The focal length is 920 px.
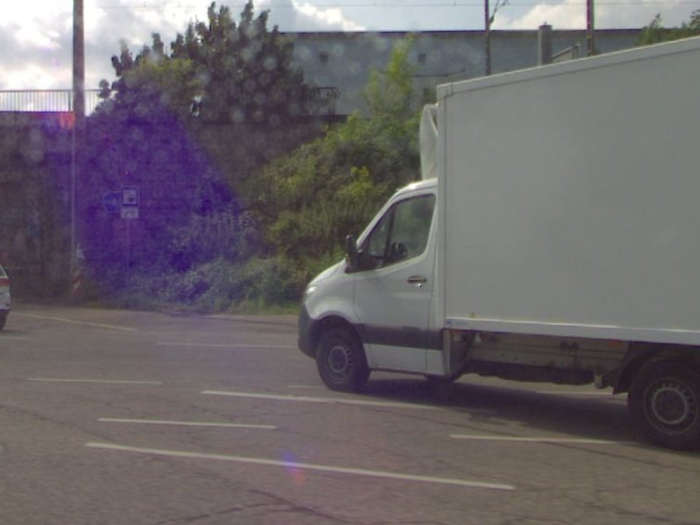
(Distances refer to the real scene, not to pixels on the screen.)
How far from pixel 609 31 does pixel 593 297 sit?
59438 millimetres

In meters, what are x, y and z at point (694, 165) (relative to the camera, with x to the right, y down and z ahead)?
(2.52, -0.71, 7.61)

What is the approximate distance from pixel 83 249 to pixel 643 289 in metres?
27.6

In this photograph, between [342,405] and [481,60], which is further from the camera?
[481,60]

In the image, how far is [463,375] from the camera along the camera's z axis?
9.78m

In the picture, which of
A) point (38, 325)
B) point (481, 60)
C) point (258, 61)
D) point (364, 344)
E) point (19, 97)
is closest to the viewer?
point (364, 344)

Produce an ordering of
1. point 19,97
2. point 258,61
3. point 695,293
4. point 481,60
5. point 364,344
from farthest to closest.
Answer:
1. point 481,60
2. point 258,61
3. point 19,97
4. point 364,344
5. point 695,293

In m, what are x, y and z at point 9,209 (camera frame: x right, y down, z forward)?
(-13.24, -1.98, 34.35)

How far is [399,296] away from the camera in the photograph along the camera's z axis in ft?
31.9

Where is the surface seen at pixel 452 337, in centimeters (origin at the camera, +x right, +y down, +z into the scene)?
(90, 67, 905)

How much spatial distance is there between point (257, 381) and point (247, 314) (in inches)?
520

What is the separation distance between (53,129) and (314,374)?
2486cm

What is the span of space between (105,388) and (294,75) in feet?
168

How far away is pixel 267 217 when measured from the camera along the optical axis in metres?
28.7

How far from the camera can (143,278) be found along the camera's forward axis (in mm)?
29093

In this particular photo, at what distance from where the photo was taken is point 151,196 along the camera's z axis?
3315 cm

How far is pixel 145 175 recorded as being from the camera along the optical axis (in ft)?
109

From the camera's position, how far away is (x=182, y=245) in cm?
2929

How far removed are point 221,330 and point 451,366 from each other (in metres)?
12.6

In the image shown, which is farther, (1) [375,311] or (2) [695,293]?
(1) [375,311]

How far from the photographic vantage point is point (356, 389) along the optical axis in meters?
11.7

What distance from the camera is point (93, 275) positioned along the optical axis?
2980 cm

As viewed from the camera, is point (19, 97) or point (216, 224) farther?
point (19, 97)
